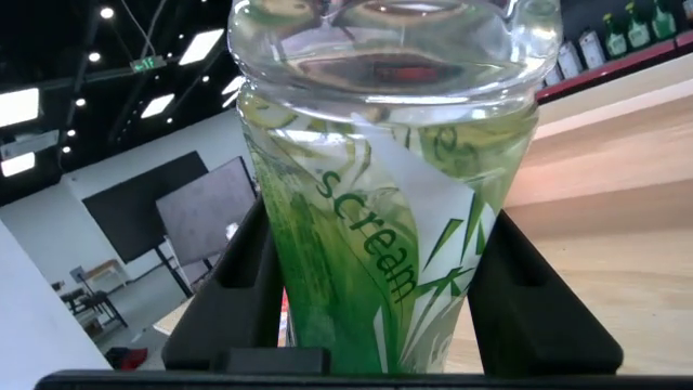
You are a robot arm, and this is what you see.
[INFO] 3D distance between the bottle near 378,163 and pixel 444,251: 0.03 m.
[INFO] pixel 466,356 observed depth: 0.43 m.
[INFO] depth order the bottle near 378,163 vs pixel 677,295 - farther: Pixel 677,295.
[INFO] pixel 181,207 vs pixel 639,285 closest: Pixel 639,285.
